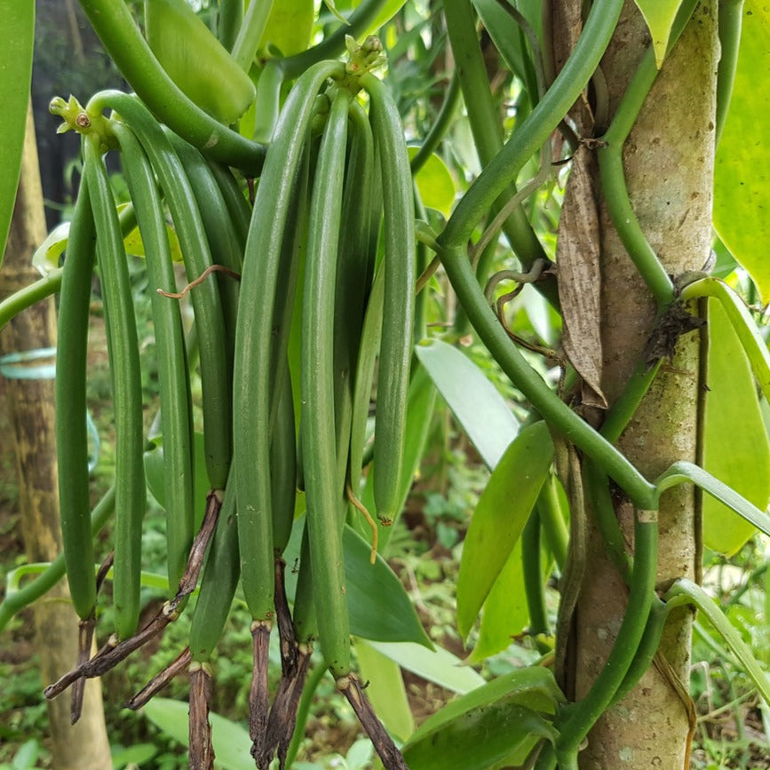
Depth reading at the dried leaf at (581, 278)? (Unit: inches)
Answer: 16.0 inches.
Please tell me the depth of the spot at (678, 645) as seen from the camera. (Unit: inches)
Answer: 16.0 inches.
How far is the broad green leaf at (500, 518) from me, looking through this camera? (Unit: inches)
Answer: 17.2 inches.
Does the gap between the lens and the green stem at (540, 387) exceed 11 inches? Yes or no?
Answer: Yes.
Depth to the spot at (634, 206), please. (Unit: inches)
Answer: 15.8 inches.
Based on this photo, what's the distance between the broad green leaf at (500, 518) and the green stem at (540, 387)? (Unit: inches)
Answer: 3.2 inches.
